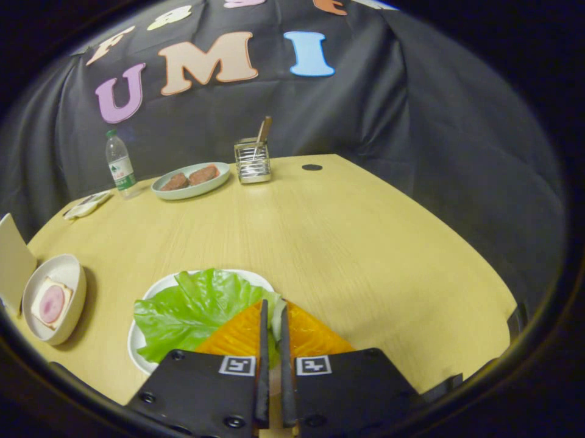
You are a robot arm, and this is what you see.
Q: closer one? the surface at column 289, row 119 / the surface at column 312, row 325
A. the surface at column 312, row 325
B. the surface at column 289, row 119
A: A.
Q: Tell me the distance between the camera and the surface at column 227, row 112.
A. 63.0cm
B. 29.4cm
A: A.
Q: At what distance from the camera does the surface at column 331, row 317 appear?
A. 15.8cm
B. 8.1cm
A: A.
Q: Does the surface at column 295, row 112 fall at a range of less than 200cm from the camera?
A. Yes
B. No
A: A.
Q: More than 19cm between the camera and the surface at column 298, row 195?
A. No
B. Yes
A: B.
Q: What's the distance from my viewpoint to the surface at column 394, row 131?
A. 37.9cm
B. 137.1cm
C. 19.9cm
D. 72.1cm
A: D.
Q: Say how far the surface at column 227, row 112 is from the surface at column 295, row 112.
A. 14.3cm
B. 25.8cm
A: B.
